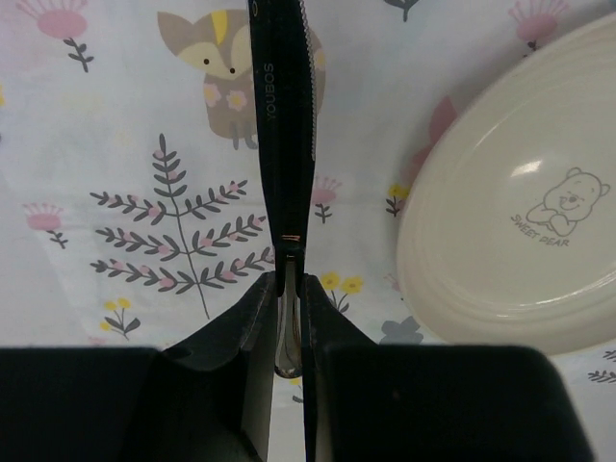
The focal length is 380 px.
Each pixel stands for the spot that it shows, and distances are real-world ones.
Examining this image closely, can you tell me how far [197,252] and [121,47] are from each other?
0.340 ft

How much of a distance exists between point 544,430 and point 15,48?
0.202 m

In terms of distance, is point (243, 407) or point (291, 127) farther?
point (291, 127)

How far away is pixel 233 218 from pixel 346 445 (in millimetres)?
175

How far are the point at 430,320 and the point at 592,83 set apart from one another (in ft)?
0.482

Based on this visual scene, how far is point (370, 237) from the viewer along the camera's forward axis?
0.210 meters

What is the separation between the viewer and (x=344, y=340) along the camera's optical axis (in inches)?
3.19

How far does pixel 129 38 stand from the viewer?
0.149 m

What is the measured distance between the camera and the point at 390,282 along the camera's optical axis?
0.230m

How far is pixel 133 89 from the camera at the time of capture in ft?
0.524

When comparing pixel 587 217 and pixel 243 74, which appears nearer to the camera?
pixel 243 74

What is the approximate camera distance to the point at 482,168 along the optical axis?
186 mm

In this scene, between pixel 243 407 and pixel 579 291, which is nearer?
pixel 243 407

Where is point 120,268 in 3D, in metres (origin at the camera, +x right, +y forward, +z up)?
(-0.104, 0.212, -0.018)

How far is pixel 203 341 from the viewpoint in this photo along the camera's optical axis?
0.080m

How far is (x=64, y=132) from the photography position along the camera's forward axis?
0.168 metres

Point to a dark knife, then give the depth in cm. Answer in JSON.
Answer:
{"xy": [284, 125], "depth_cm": 9.3}

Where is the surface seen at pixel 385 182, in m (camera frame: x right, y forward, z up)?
(0.041, 0.191, 0.028)
